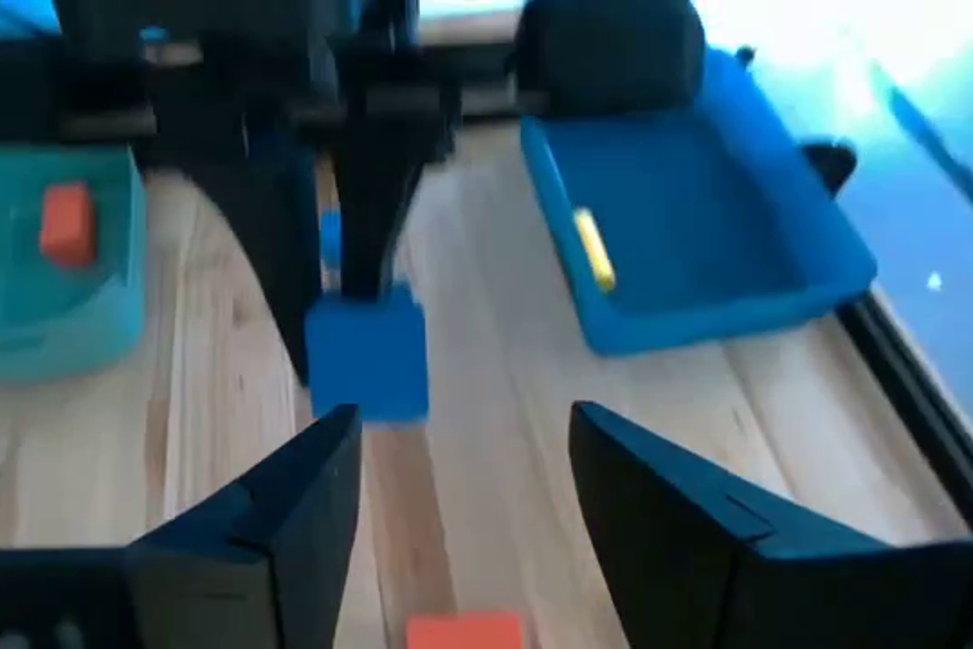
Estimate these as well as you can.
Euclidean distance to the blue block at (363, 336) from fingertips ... 4.9 cm.
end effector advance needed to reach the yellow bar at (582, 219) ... 36.0 cm.
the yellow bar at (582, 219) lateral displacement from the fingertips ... Right 11.8 cm.
